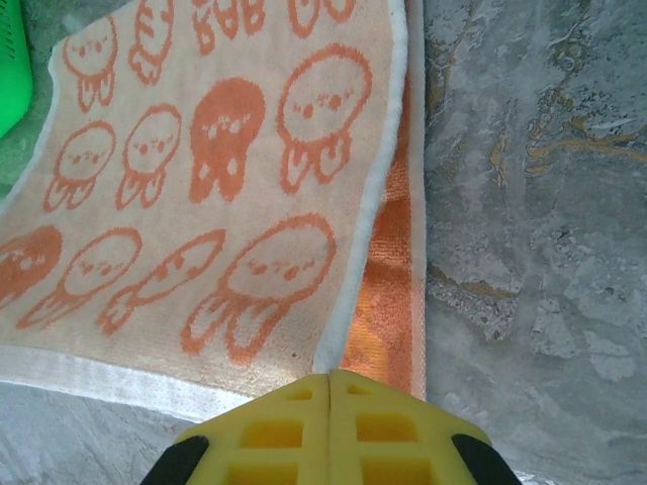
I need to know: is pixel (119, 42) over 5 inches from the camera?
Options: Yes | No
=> Yes
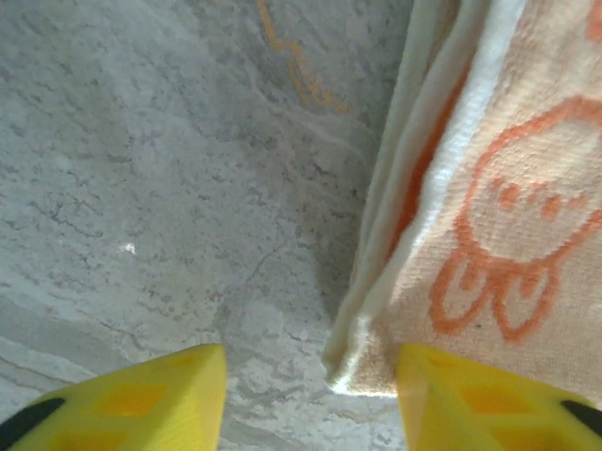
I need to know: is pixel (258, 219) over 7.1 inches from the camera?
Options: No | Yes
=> No
